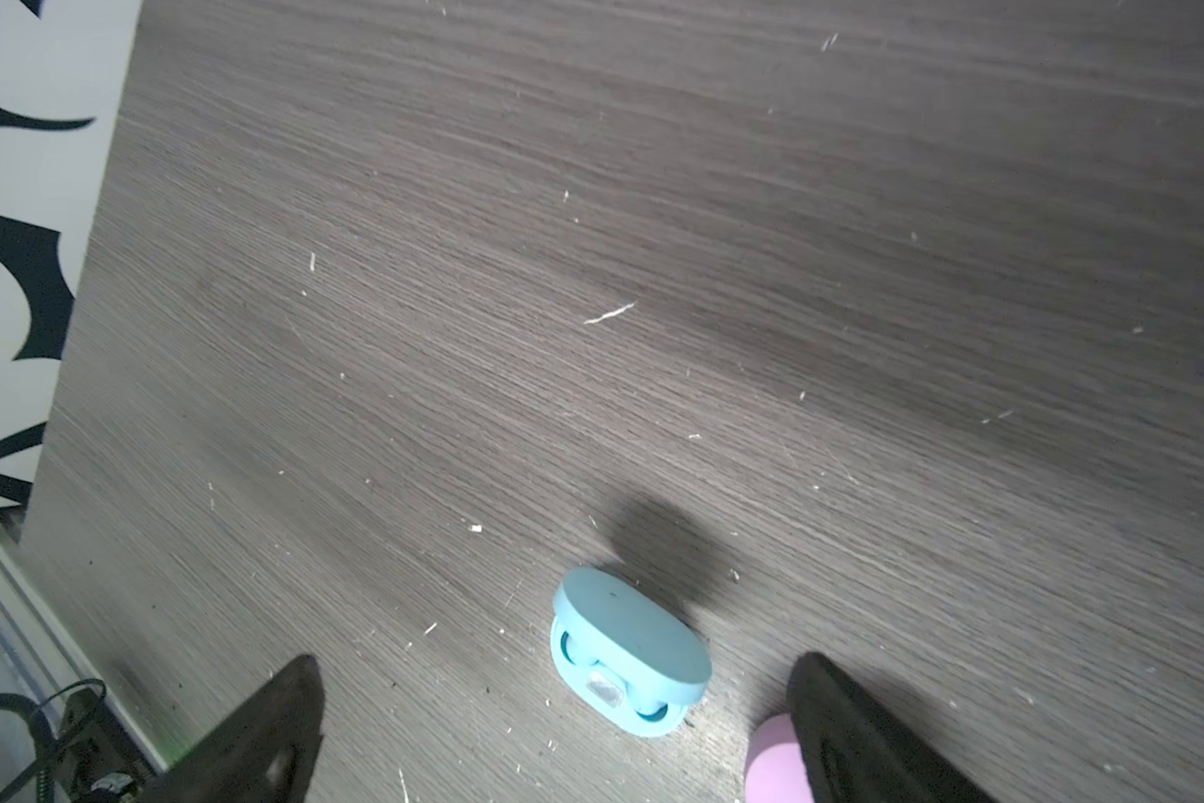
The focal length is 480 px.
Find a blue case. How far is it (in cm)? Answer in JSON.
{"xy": [629, 658], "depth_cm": 15.5}
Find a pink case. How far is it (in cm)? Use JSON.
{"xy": [775, 775], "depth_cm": 16.2}
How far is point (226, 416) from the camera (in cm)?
31.2
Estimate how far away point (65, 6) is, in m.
0.356
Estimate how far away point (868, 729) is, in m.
0.073
